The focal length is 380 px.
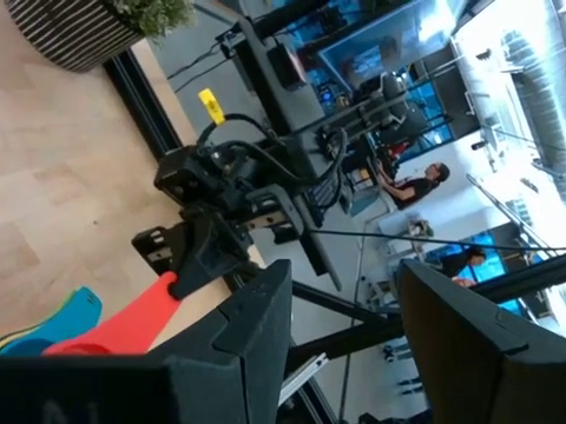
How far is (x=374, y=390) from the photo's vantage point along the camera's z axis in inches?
142.12

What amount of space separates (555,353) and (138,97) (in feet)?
2.302

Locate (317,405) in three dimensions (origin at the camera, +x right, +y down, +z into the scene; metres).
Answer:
(0.073, 0.404, 0.784)

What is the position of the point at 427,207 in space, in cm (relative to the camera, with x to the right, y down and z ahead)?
(197.2, -5.6, 506.6)

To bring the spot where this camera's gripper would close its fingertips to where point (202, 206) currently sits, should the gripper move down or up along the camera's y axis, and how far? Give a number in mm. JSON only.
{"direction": "up", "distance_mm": 25}

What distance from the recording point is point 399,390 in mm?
4248

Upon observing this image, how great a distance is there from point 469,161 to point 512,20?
1.700m

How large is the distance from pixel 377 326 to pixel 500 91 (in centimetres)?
455.5

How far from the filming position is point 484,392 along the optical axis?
62 mm

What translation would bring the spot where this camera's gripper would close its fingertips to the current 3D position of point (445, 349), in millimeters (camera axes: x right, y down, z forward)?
(15, 8, -33)

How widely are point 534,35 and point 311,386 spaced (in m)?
4.124

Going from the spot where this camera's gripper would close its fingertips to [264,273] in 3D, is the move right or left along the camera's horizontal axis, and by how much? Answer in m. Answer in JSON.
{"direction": "left", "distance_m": 0.023}

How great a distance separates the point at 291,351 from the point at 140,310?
0.483 meters

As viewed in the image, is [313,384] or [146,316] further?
[313,384]

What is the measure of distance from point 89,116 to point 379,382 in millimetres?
3999

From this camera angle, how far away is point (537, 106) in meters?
3.735

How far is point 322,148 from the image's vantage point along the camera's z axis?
17.59 inches

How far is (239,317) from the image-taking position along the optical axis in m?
0.071

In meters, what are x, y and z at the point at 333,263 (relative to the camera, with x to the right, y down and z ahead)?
(0.146, 0.148, 1.096)

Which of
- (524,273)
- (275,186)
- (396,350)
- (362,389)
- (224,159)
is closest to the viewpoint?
(275,186)

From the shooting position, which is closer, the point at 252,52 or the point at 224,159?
the point at 224,159

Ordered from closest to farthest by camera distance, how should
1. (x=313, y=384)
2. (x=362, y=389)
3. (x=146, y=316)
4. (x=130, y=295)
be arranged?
(x=146, y=316)
(x=130, y=295)
(x=313, y=384)
(x=362, y=389)

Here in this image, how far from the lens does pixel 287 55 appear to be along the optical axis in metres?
1.047

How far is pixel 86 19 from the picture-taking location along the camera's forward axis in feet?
1.614

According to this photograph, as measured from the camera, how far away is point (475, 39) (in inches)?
170.72

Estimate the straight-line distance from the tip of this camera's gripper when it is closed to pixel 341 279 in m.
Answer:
1.027

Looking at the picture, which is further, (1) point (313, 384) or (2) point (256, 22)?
(2) point (256, 22)
